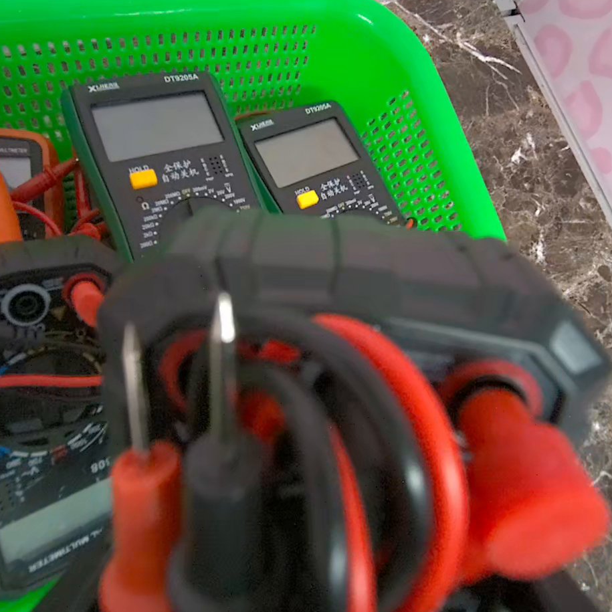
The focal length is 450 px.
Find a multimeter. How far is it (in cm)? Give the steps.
Position in the image: (150, 127)
Edges: (87, 178), (228, 119)
Size in pixels = √((228 − 87)² + (178 − 119)²) = 153 px
Physical size ≈ 8.1 cm
Distance = focal length × physical size / size in pixels = 450 × 8.1 / 153 = 23.8 cm
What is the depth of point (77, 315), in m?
0.151
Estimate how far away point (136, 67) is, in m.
0.268
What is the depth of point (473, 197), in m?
0.281
